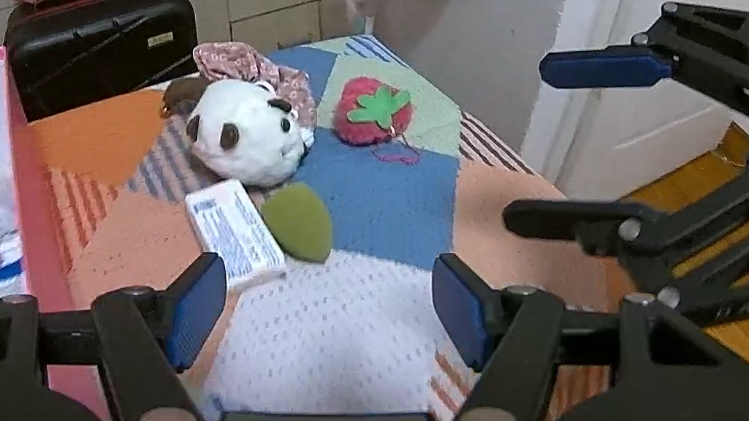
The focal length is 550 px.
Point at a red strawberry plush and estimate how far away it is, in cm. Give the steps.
Position in the image: (370, 114)
Edges: (338, 102), (406, 128)
Span in pixels = √((406 - 338)² + (128 - 102)²) = 73 px
Physical span ≈ 6.0 cm
Distance = focal length · physical span / span in pixels = 550 · 6.0 / 73 = 45.2 cm
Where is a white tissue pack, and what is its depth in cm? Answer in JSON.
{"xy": [234, 231], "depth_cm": 34.1}
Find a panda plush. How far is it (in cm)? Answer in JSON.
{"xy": [245, 132], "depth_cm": 35.4}
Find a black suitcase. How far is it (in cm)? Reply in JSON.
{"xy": [99, 44], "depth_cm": 88.1}
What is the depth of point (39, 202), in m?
0.316
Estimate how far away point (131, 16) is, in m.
0.899
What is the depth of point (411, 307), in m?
0.326
